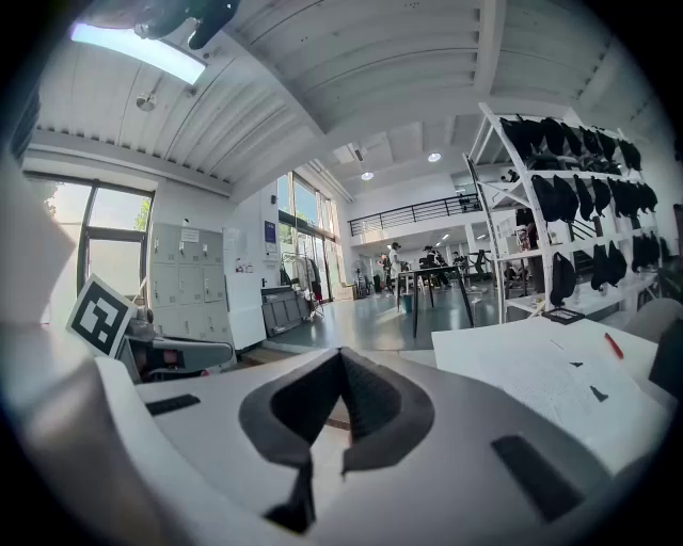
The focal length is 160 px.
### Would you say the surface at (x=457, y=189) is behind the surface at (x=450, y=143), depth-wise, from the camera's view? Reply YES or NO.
YES

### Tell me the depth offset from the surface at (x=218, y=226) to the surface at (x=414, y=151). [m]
2.51

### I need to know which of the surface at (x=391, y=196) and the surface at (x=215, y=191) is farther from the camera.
surface at (x=391, y=196)

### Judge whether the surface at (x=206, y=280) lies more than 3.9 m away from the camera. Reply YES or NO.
NO

